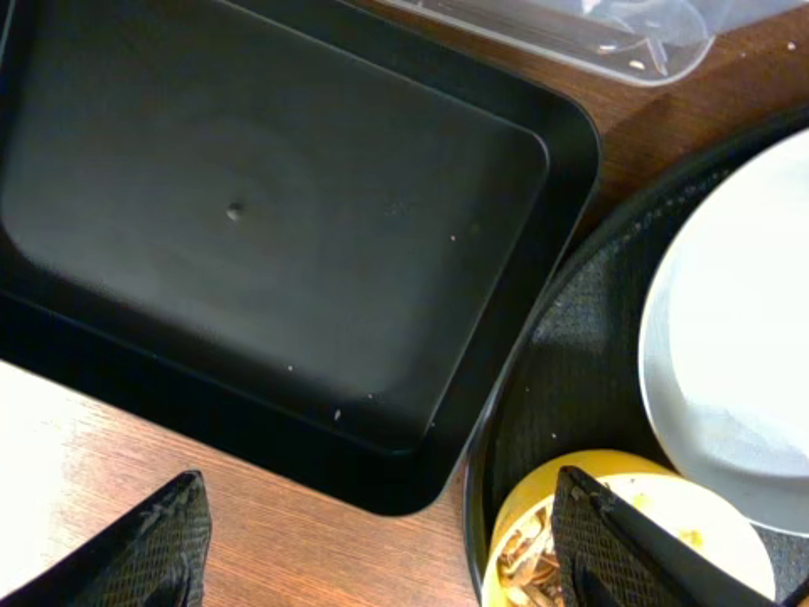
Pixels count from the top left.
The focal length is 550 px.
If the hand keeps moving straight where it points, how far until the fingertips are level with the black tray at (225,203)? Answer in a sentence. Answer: Along the tool axis, the black tray at (225,203) sits beyond the tool tip by 17.9 cm.
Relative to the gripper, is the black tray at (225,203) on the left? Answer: Yes
